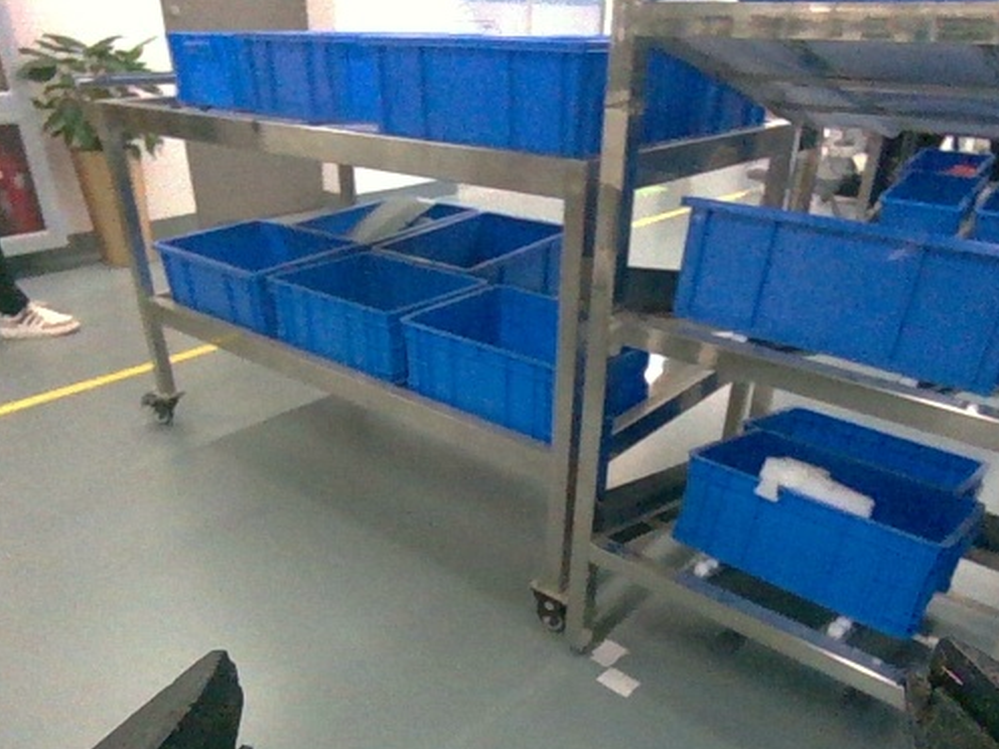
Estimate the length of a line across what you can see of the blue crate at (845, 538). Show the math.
Physical size ~ 42.7 cm
Edge pixels: (686, 485), (952, 574)
Size in the image = sqrt((952 - 686)**2 + (574 - 485)**2) = 280 px
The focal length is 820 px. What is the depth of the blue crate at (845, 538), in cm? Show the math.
Distance from the camera = focal length * physical size / size in the image = 820 * 42.7 / 280 = 125.0 cm
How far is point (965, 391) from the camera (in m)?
1.03
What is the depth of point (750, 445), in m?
1.56
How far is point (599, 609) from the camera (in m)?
1.71
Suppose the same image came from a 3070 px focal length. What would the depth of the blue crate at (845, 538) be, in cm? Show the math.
Distance from the camera = focal length * physical size / size in the image = 3070 * 42.7 / 280 = 468.2 cm
